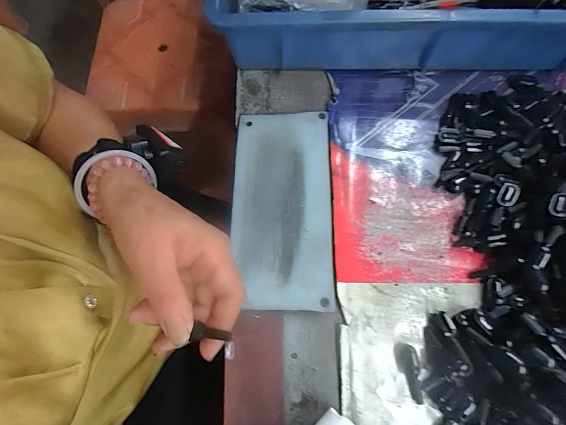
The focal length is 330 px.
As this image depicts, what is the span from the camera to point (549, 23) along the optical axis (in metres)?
0.29

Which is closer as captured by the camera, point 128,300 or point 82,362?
point 82,362

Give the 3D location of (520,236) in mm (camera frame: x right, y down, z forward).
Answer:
(206, 21, 283)

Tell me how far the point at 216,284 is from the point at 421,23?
0.28 meters

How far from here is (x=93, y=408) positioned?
11.77 inches

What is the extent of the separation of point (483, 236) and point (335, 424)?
201 millimetres

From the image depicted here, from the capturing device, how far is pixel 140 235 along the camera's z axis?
21.0 cm

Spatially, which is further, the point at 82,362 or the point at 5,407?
the point at 82,362

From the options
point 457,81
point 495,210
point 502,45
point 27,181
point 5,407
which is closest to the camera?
point 5,407

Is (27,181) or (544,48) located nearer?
(27,181)

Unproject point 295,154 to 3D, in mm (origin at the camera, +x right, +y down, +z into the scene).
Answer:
(13, -58, 327)

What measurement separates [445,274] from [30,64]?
0.41 meters

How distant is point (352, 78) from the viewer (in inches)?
14.51

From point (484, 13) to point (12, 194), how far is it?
403mm

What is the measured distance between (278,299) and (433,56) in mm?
294

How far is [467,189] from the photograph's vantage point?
313 mm

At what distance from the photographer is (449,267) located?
0.976ft

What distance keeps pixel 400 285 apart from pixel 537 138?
18.8cm

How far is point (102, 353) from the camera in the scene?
11.57 inches

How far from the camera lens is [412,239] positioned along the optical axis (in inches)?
12.05

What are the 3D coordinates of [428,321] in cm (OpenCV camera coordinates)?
(12.6, 9.5, 28.4)

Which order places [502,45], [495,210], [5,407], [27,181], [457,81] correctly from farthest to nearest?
1. [457,81]
2. [502,45]
3. [495,210]
4. [27,181]
5. [5,407]

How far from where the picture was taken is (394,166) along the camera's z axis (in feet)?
1.09
